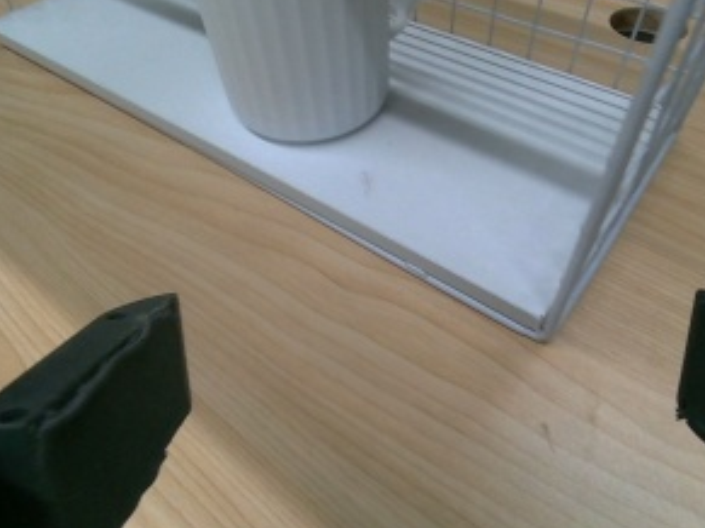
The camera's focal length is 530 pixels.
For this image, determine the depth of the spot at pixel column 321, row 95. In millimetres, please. 237 mm
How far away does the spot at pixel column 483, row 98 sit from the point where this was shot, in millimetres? 271 mm
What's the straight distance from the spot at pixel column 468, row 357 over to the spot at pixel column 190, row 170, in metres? 0.167 m
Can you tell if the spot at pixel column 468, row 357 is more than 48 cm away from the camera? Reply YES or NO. NO
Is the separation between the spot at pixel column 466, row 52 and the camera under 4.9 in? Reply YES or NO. NO
